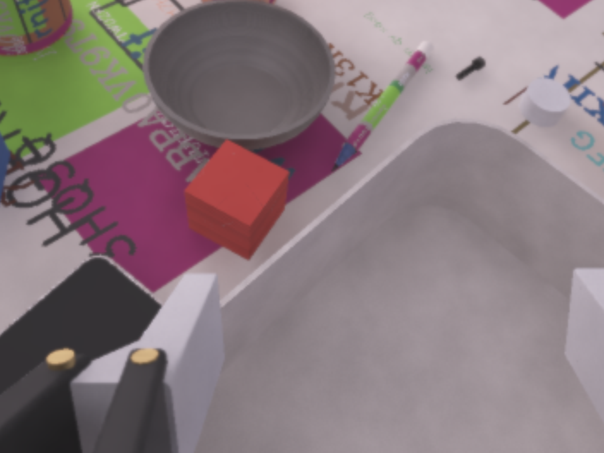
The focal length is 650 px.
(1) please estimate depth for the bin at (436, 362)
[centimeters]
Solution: The depth of the bin at (436, 362) is 32.4 cm.
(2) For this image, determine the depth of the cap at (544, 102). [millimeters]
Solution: The cap at (544, 102) lies at roughly 399 mm from the camera.
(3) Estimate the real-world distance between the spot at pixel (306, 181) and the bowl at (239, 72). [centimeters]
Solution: The straight-line distance between the spot at pixel (306, 181) and the bowl at (239, 72) is 8.7 cm.
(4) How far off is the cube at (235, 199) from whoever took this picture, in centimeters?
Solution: Looking through the camera, the cube at (235, 199) is about 32.1 cm away.
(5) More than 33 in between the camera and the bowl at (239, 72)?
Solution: No.
